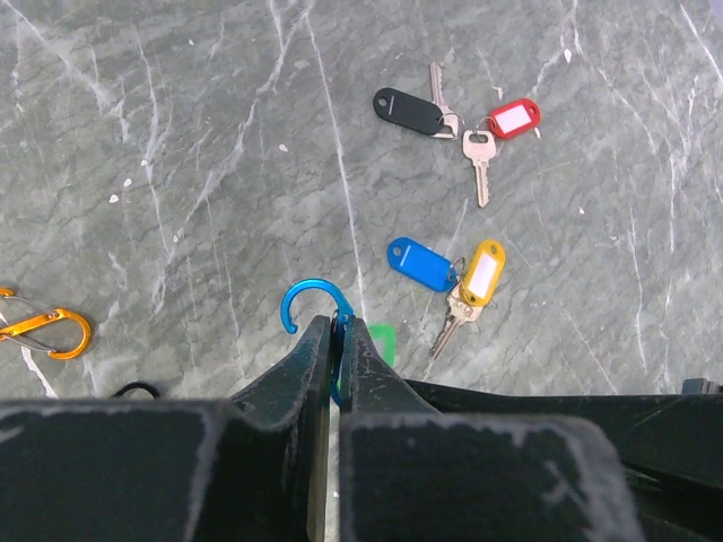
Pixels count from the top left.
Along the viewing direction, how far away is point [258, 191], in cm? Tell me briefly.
The depth of point [258, 191] is 24.8 cm.
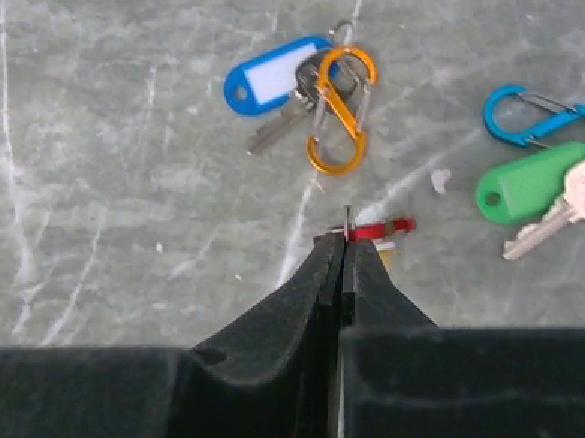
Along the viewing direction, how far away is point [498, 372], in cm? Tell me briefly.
The depth of point [498, 372] is 3.2 cm.
